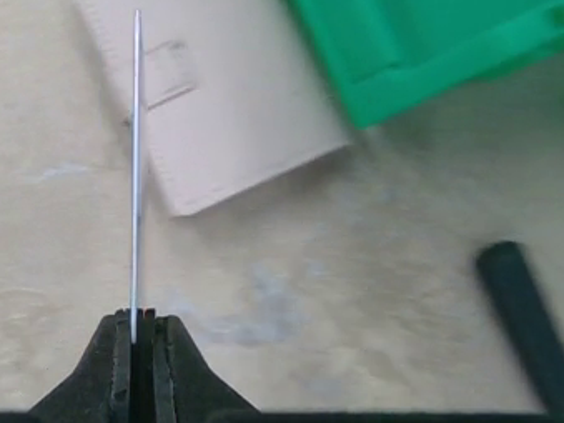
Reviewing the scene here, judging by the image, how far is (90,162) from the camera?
29.0cm

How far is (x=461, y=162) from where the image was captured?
0.977 feet

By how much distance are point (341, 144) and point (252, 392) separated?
0.343 feet

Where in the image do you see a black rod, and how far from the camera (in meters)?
(526, 315), 0.288 meters

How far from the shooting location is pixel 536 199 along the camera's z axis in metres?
0.299

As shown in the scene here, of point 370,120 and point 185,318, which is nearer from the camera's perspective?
point 370,120

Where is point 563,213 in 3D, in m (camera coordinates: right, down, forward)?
(0.106, 0.000, 0.300)

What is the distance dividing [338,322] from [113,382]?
20.5 cm

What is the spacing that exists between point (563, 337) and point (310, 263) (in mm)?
98

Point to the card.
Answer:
[135, 174]

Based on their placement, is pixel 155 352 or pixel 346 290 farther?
pixel 346 290

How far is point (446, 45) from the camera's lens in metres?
0.295

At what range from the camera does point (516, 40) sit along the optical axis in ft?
0.719

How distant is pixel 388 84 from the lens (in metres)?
0.249

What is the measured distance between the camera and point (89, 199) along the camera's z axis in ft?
0.953

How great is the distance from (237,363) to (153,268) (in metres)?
0.050

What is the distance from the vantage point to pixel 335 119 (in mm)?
277

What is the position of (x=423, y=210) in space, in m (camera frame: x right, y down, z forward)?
(0.054, -0.001, 0.297)
